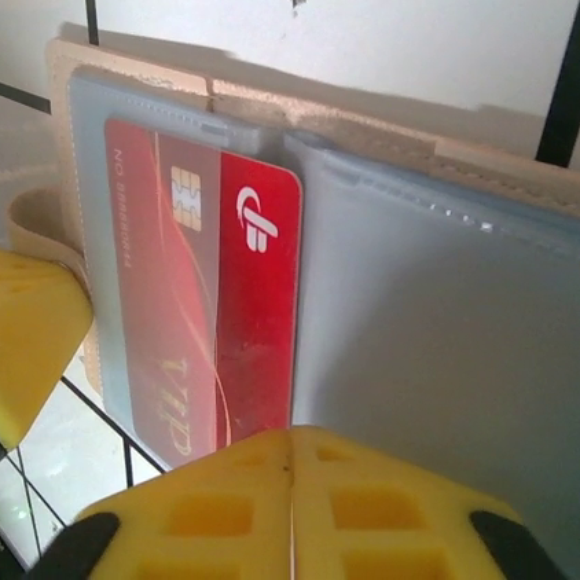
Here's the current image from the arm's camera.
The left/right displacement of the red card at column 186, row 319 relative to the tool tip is 22 mm left.
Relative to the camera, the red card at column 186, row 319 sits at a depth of 115 mm.
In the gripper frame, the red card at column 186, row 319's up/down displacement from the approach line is 9 mm up.
